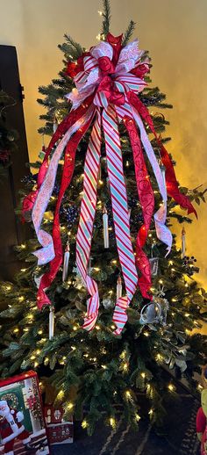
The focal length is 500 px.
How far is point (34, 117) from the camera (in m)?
2.257
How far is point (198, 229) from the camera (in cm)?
215.3
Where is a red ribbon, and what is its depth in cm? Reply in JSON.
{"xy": [56, 220], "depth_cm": 151.4}
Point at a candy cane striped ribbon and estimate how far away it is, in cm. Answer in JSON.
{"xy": [119, 214], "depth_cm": 151.6}
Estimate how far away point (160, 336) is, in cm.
169.5
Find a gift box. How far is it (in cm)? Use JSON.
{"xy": [58, 426], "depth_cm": 176.6}
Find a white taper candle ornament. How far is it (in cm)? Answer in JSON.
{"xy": [105, 228], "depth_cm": 154.9}
